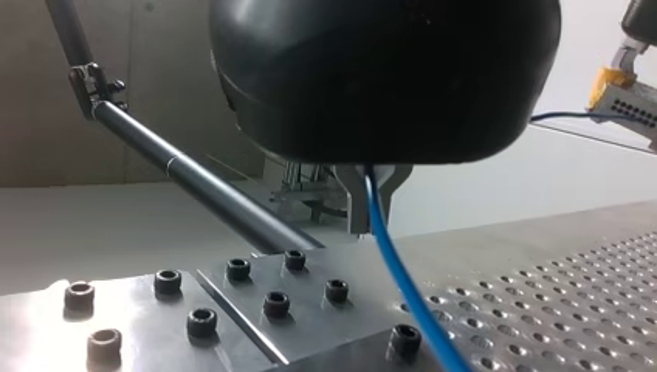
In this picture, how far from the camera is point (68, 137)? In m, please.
About 2.031 m.
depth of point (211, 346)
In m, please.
About 0.151 m.
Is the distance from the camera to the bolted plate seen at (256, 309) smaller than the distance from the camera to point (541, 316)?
Yes.
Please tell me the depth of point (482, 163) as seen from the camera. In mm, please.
About 1386 mm.
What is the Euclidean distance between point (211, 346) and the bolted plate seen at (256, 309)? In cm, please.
About 2.8 cm.
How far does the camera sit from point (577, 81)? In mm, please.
About 1169 mm.
